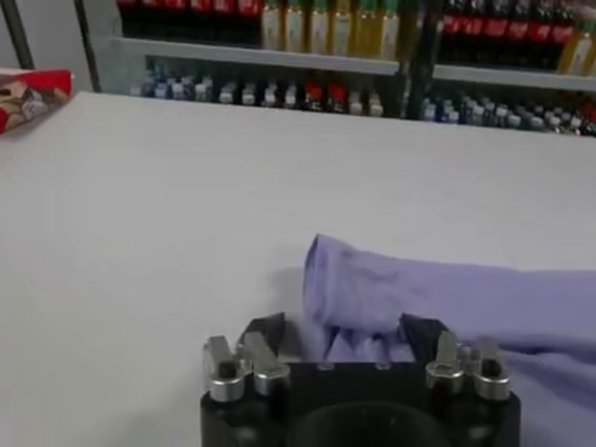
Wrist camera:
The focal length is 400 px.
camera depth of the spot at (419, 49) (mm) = 1135
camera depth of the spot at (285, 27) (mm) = 1186
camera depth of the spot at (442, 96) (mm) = 1453
